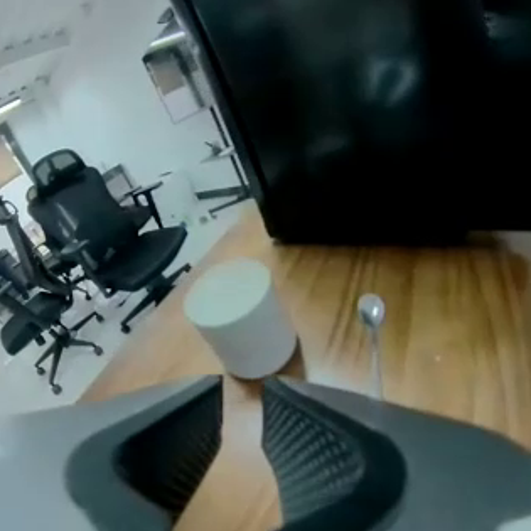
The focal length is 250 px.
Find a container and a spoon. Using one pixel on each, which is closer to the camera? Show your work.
Container: at (243, 317), depth ~ 18.7 cm
Spoon: at (373, 314), depth ~ 23.1 cm
Depths: 18.7 < 23.1
Closer: container
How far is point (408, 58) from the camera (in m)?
0.164
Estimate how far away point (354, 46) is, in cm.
18.0
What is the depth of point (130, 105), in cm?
270.1
